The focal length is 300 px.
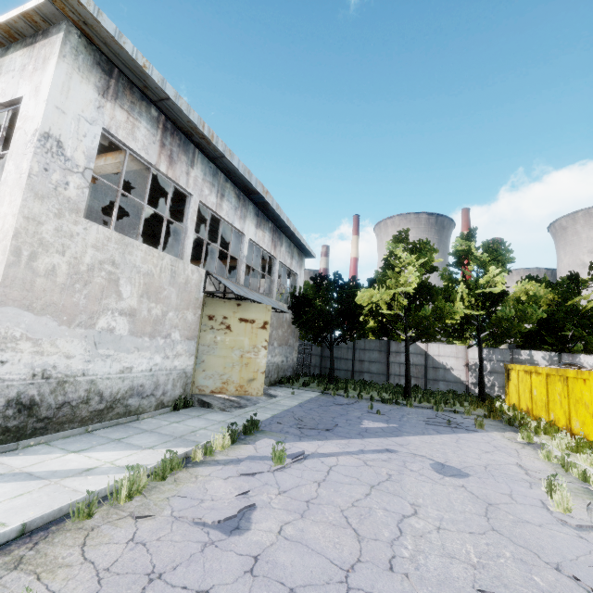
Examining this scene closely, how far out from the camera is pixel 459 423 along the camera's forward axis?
1190cm

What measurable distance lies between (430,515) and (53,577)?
5250 millimetres

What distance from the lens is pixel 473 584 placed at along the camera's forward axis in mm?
3566

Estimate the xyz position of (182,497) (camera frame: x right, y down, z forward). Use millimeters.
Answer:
(-1886, 3333, 4926)

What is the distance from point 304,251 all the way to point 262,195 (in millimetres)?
8369

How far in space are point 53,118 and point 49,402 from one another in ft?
21.9

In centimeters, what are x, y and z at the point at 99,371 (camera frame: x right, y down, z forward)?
(-539, 204, 812)

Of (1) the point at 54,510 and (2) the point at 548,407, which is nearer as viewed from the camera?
(1) the point at 54,510

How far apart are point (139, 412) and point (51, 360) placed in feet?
10.9

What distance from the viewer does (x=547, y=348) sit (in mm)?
22188

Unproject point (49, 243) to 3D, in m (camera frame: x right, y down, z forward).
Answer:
(-5.75, -1.24, 6.91)

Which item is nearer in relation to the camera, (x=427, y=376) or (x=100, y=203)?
(x=100, y=203)

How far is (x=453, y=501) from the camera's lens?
559cm

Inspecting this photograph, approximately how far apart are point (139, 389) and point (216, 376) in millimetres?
3140

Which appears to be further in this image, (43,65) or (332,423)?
(332,423)

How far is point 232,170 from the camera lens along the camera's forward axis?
13180 millimetres

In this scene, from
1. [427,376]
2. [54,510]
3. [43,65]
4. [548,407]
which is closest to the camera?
[54,510]

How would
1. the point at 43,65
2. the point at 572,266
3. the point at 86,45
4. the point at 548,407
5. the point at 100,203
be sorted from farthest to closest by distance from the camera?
the point at 572,266, the point at 100,203, the point at 548,407, the point at 86,45, the point at 43,65

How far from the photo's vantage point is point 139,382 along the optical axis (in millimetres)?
9352

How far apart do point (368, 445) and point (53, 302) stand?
897 centimetres

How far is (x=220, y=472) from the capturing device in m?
5.98

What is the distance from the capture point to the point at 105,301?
8.22m

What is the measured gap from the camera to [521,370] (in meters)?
16.1
